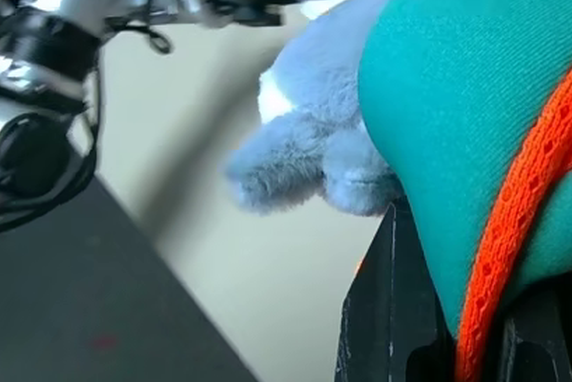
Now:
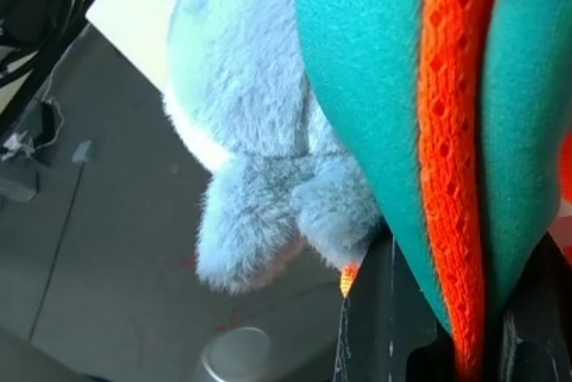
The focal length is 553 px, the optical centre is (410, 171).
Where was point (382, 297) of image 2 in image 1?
on the gripper
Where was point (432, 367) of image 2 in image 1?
on the gripper
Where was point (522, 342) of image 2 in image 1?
on the gripper
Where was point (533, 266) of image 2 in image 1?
on the gripper
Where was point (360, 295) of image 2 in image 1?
on the gripper
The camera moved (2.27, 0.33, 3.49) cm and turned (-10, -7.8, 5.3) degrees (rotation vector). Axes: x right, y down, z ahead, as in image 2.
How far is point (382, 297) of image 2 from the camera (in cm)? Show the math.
Match in image 1: it moves with the camera, so can't triangulate
Depth by eye: about 8.9 cm
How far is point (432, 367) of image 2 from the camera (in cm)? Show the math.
Match in image 1: it moves with the camera, so can't triangulate
Depth by eye: about 8.2 cm
